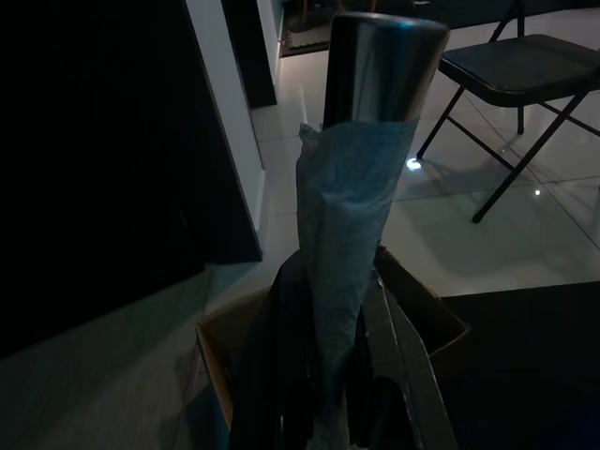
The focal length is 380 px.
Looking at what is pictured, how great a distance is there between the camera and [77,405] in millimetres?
895

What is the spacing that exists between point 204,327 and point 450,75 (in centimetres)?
98.9

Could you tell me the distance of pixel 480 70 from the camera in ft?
3.40

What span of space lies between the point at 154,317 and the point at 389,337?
1092mm

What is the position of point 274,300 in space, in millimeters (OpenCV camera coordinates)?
(-5, 15, 76)

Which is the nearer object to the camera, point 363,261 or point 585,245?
point 363,261

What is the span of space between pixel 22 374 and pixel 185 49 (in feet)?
3.01

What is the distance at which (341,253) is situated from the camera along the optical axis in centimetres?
6.4

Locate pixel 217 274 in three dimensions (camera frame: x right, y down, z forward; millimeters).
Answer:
(-243, 144, 1141)

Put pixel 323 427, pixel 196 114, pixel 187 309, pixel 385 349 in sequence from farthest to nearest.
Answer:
pixel 187 309
pixel 196 114
pixel 323 427
pixel 385 349

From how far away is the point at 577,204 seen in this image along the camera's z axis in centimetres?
111.3

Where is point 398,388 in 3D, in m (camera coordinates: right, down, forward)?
(0.017, 0.027, 0.062)

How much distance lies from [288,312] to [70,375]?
111.5cm

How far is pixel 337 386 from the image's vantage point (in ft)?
0.24

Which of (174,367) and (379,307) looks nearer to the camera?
(379,307)

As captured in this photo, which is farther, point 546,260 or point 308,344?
point 546,260

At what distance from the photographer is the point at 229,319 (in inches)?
32.36

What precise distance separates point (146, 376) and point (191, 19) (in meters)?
0.82

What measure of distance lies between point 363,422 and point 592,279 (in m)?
1.12

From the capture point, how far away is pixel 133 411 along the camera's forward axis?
0.87m

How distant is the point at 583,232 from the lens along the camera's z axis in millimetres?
1032

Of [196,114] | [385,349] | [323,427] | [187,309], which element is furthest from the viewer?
[187,309]

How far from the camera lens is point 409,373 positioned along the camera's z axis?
0.06 metres
